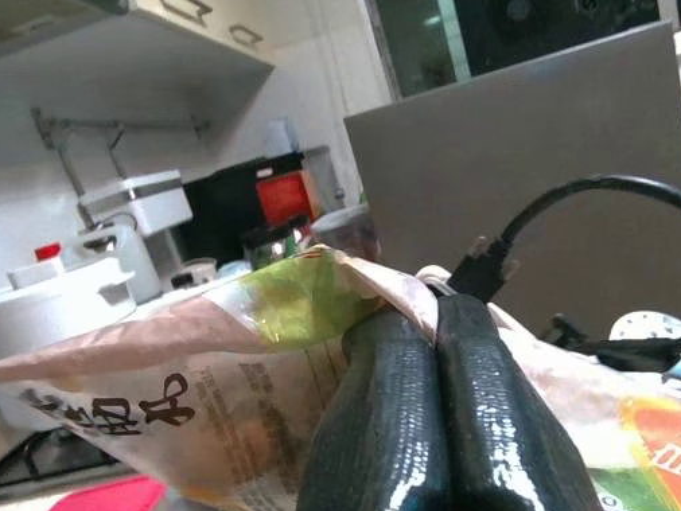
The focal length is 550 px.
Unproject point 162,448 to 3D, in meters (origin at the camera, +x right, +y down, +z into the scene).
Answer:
(-0.038, 0.042, 0.120)

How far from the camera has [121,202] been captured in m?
1.038

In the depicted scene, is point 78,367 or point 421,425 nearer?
point 421,425

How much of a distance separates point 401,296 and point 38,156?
1114 mm

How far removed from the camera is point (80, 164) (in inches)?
44.34

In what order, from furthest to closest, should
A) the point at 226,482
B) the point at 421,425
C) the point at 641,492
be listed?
the point at 226,482 → the point at 641,492 → the point at 421,425

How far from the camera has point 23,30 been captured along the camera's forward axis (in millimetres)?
881

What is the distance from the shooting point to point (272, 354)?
10.7 cm

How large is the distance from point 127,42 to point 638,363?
3.427 ft

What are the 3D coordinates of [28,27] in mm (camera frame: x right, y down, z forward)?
(-477, -351, 876)

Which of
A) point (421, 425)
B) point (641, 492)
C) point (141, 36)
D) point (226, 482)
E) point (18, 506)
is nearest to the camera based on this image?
point (421, 425)

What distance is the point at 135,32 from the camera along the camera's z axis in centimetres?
100.1

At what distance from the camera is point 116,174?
1234 millimetres

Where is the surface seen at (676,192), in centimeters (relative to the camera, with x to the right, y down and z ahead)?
(11.7, -2.2, 18.3)

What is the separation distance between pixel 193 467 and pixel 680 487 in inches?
3.87

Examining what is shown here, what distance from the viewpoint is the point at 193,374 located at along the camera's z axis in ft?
0.362

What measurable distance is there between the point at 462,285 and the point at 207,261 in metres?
0.978

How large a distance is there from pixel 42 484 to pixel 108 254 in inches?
13.77

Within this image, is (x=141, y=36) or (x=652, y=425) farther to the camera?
(x=141, y=36)

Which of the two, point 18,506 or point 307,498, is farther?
point 18,506

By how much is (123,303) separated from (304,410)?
0.690 m

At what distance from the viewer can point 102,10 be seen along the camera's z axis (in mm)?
869

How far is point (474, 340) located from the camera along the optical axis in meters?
0.074
